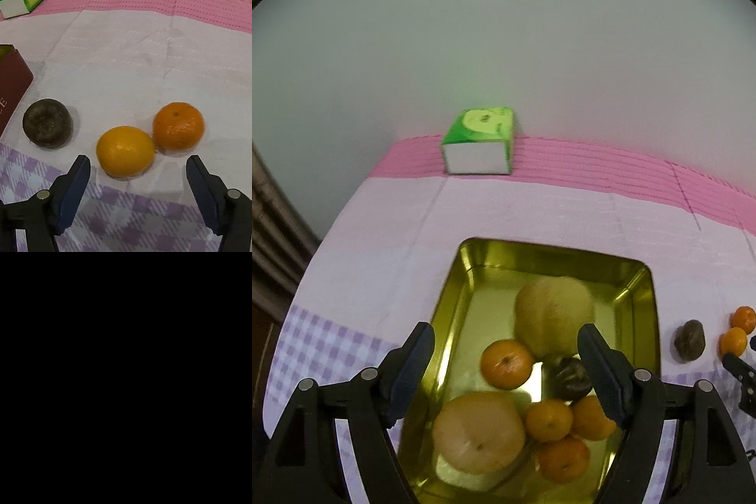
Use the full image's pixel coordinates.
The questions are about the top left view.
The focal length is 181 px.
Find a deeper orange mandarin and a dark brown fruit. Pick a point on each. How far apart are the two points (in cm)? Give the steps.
Deeper orange mandarin: pixel (179, 124), depth ≈ 12.2 cm
Dark brown fruit: pixel (48, 123), depth ≈ 13.4 cm
Gap across the image ≈ 10.1 cm
Depth gap = 13.4 − 12.2 = 1.2 cm
Straight-line distance = √(gap across the image² + depth gap²) = √(10.1² + 1.2²) = 10.2 cm
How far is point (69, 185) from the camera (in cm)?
8.0
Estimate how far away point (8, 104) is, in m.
0.16
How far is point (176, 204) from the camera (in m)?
0.12
